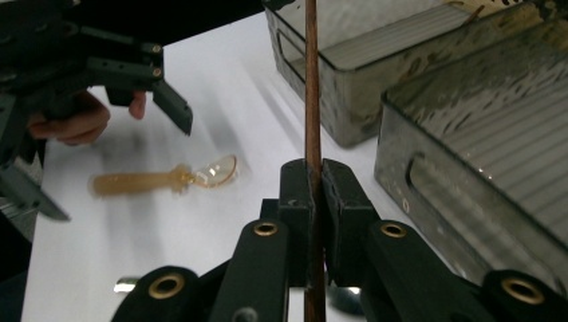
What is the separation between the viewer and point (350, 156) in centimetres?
24.1

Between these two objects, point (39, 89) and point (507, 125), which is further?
point (507, 125)

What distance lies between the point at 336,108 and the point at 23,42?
8.00 inches

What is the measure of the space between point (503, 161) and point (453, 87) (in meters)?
0.071

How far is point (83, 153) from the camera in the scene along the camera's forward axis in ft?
0.967

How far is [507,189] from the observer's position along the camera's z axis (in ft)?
0.655

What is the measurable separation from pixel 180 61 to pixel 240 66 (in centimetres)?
9.1

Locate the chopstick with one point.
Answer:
(310, 81)

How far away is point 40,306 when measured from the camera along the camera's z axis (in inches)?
7.84

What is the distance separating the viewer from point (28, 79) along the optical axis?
17.7 centimetres

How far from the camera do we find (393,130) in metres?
0.168

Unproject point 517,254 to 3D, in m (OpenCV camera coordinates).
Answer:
(0.099, 0.040, 0.123)

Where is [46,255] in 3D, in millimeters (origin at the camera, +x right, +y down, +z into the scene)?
(-185, 73, 224)

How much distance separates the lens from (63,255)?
0.729ft

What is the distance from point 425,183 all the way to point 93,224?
0.250 m

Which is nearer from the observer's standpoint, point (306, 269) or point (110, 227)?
point (306, 269)

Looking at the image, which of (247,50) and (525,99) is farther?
(247,50)

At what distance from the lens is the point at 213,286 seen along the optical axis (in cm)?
6.4
